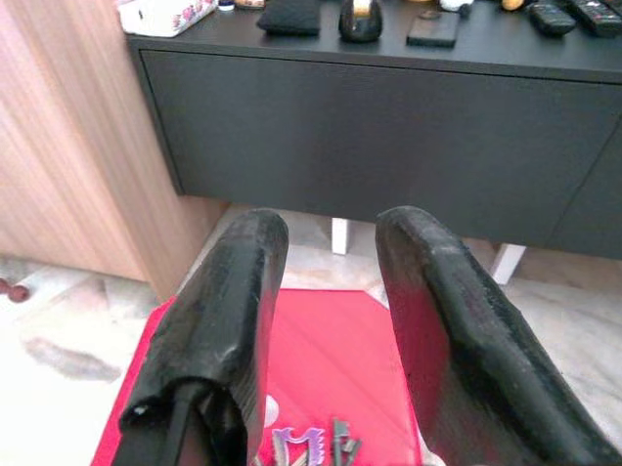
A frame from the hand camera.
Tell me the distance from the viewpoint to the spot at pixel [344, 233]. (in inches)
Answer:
39.8
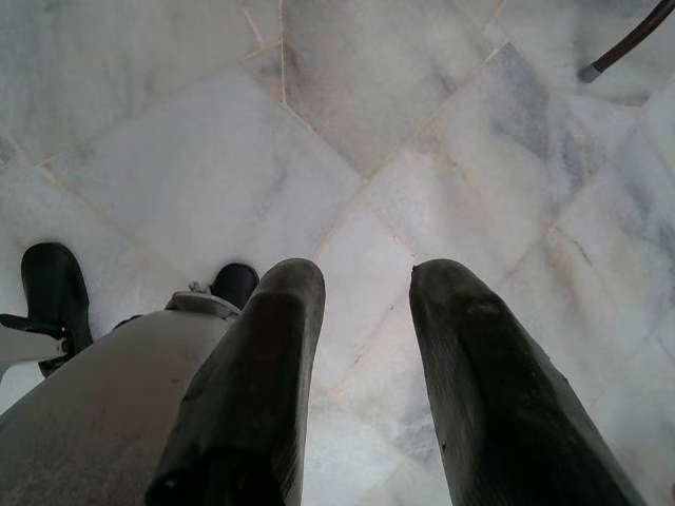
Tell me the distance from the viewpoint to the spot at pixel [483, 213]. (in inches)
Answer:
27.8
